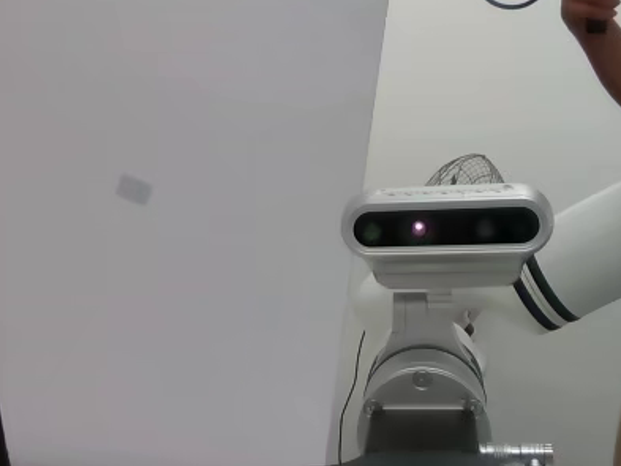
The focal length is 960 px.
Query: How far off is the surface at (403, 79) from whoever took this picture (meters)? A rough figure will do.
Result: 2.0 meters
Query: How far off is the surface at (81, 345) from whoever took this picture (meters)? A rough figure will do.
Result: 0.8 meters
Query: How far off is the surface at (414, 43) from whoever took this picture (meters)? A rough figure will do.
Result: 2.0 meters
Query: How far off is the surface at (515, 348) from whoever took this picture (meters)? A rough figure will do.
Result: 2.1 meters
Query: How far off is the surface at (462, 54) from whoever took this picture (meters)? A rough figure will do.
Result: 2.0 meters
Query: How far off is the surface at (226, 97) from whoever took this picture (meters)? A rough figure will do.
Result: 0.8 meters
